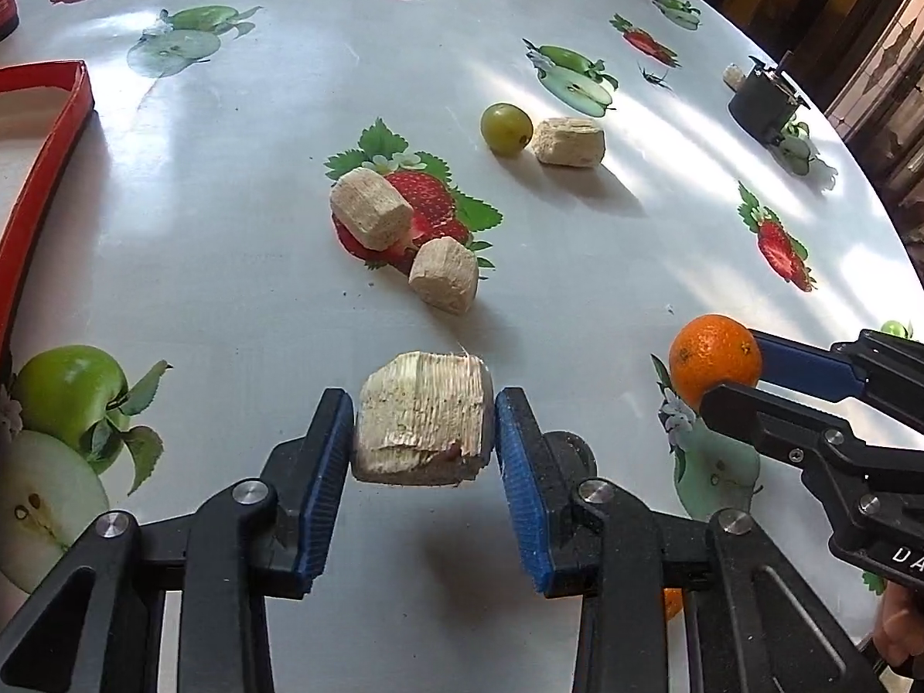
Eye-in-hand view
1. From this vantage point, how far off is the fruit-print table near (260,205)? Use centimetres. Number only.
19.1
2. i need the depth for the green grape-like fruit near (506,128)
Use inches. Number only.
8.9
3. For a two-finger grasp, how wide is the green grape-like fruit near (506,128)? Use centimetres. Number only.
2.8
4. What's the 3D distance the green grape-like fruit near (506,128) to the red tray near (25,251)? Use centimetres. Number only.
22.6
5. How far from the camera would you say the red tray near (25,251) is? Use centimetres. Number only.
13.9
